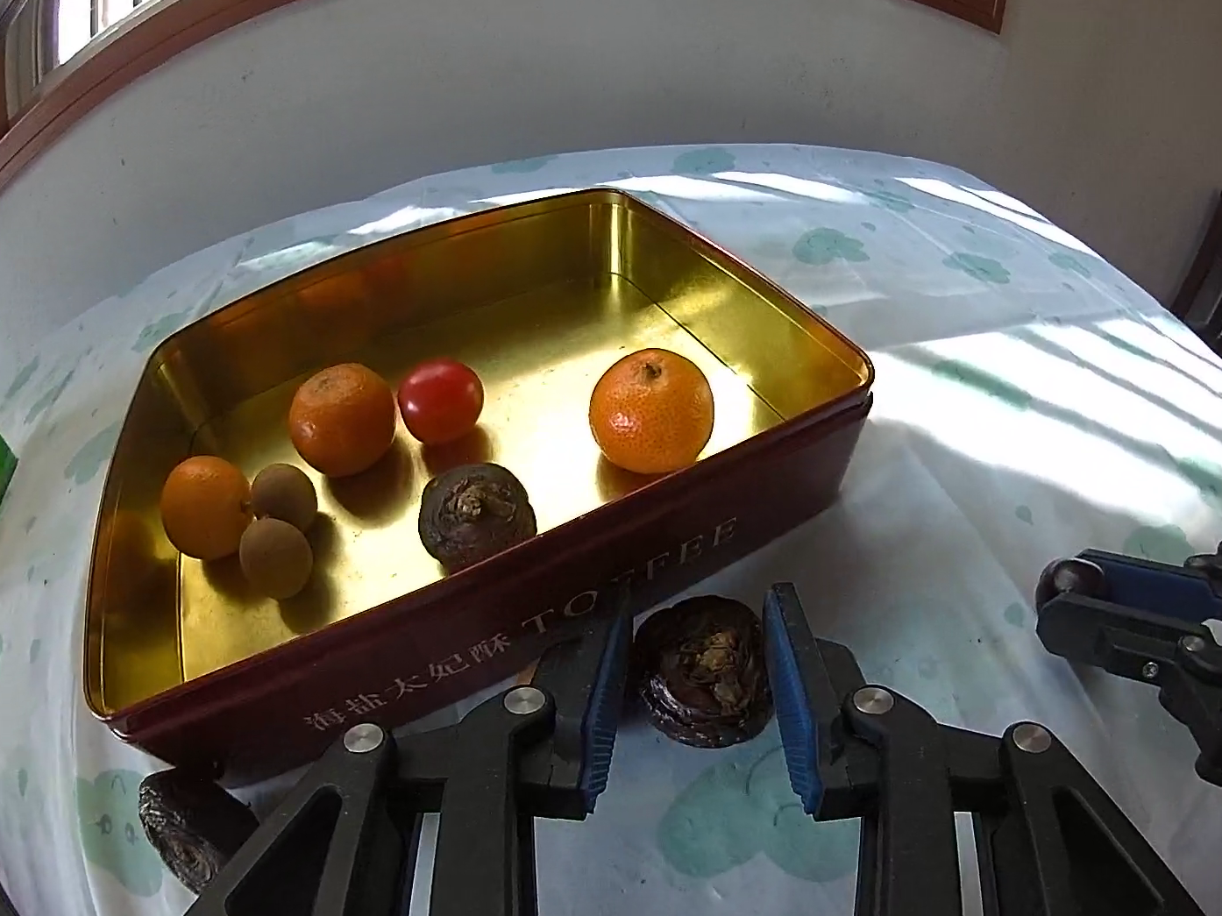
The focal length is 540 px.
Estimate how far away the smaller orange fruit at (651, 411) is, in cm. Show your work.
Physical span: about 3.8 cm
Opposite edges: (589, 411), (713, 411)
Span in pixels = 713 - 589 = 124 px
Distance from the camera = focal length * physical span / span in pixels = 540 * 3.8 / 124 = 16.5 cm
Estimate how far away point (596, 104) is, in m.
0.493
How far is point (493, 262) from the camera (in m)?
0.226
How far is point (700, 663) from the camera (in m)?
0.114
